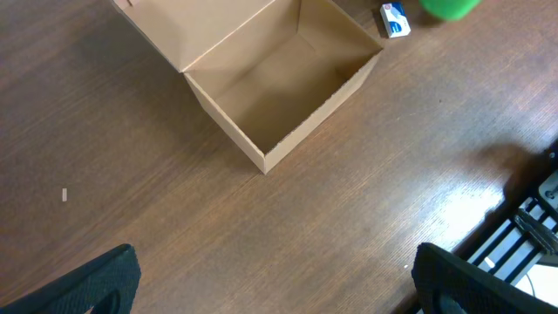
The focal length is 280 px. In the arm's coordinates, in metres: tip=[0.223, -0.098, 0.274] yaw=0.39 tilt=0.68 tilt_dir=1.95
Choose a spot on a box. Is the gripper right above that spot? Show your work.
Box: at (398, 27)
Where the gripper would land: (275, 231)
Gap right in the image ≈ 0.183 m
Gap up in the image ≈ 0.305 m
Image right, in the arm's axes = (cos(yaw), sin(yaw)) = (cos(0.39), sin(0.39)) = (0.925, 0.380)
Image up, in the arm's axes = (-sin(yaw), cos(yaw)) = (-0.380, 0.925)
Move = gap right × image right + gap up × image up = 0.183 × (0.925, 0.380) + 0.305 × (-0.380, 0.925) = (0.053, 0.352) m
Target = tip + move = (0.223, -0.098) + (0.053, 0.352) = (0.276, 0.254) m
Distance to move = √(0.053² + 0.352²) = 0.356 m
Lined up (within 0.02 m)? 0.356 ≥ 0.02, so no
